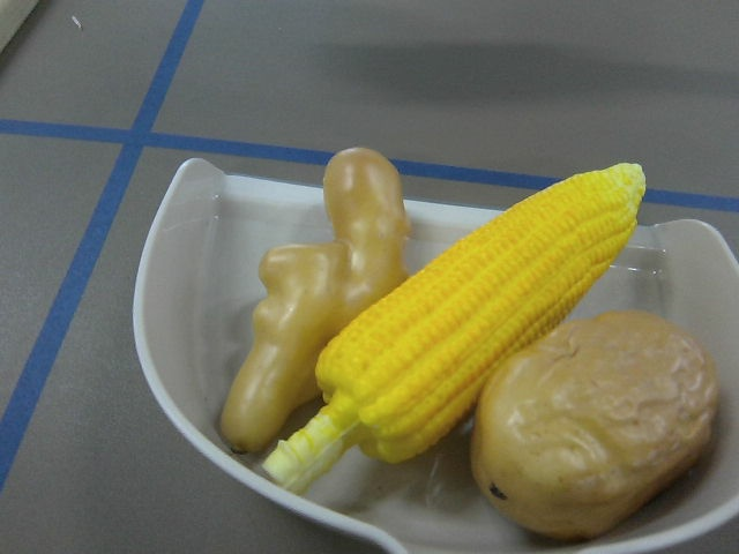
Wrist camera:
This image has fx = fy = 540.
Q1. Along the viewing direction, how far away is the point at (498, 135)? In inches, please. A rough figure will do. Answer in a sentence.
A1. The distance between the lens and the point at (498, 135) is 12 in.

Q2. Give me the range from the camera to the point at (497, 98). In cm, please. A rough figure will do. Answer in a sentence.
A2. From where the picture was taken, the point at (497, 98) is about 32 cm away.

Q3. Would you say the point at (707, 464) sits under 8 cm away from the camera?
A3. No.

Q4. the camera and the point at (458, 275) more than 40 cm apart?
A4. No.

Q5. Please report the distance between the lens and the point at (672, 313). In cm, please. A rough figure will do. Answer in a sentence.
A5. From where the picture was taken, the point at (672, 313) is about 24 cm away.

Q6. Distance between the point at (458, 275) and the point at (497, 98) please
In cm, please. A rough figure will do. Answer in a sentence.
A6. Measured in 3D, the distance from the point at (458, 275) to the point at (497, 98) is 18 cm.

